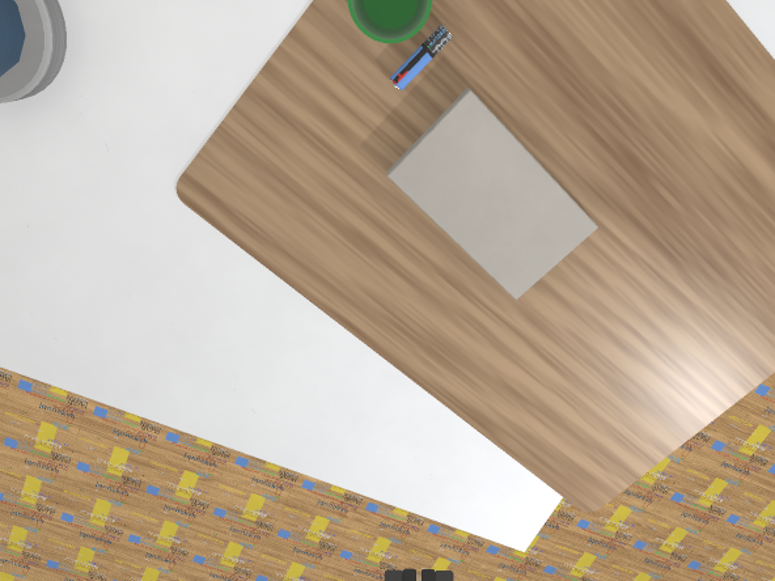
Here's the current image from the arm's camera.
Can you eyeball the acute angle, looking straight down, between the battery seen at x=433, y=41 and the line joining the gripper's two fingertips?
44 deg

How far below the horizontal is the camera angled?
68 deg

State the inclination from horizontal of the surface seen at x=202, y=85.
0 deg

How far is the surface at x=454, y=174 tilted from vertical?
90 deg

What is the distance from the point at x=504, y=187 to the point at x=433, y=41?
10.0 cm

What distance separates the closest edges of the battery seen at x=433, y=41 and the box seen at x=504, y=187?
2.8 cm

